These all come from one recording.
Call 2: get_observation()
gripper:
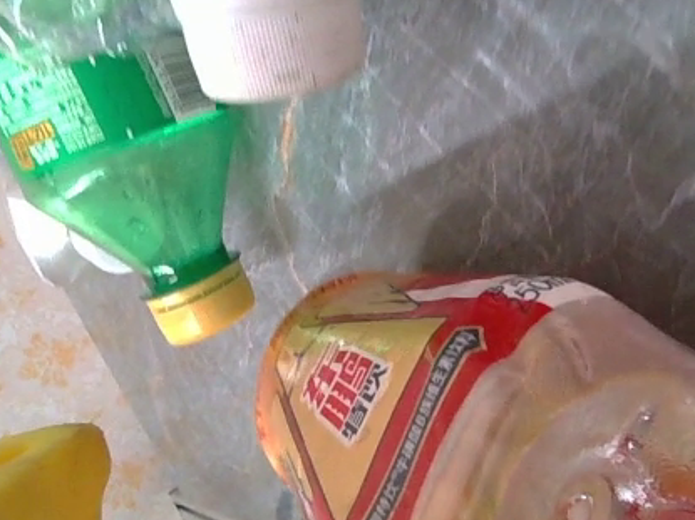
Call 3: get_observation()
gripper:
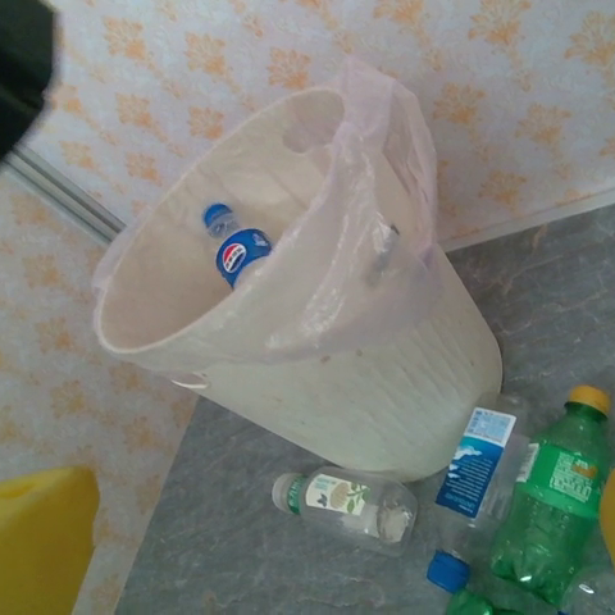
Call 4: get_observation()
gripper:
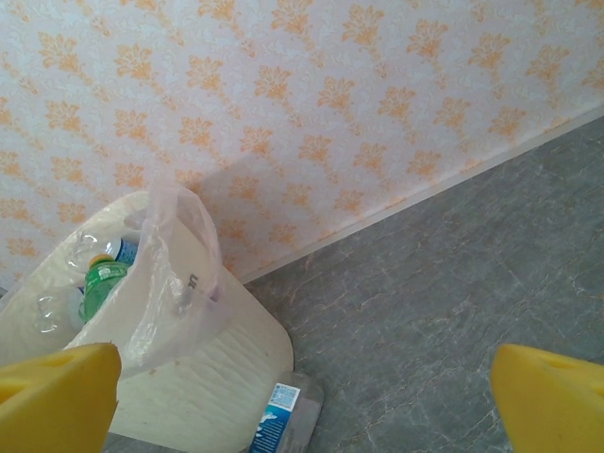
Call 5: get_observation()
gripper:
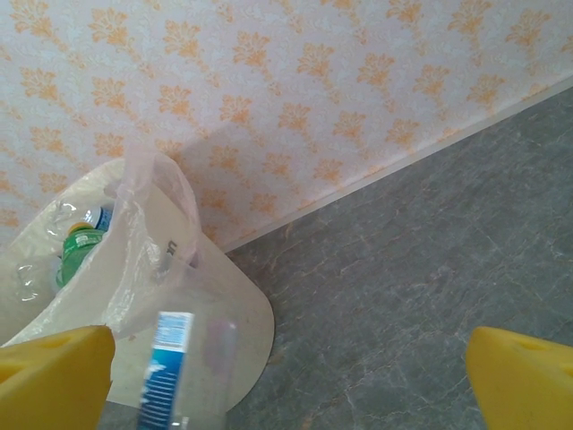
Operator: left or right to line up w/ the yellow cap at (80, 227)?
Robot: Left.
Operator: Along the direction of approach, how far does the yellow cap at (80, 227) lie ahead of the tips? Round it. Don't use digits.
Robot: Thirty centimetres.
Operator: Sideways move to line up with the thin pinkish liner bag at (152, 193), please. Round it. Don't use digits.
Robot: Left by thirteen centimetres.
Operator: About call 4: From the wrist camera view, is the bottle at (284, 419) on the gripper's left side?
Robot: Yes.
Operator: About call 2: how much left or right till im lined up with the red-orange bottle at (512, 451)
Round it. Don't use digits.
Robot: Right by one centimetre.
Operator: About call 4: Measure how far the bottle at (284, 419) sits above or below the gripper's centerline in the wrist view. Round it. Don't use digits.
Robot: Down by thirty-three centimetres.
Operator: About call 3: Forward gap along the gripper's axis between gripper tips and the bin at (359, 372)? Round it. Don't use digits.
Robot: Twenty-three centimetres.
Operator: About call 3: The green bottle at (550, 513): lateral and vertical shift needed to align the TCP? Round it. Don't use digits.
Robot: Right by fourteen centimetres; down by twenty-two centimetres.
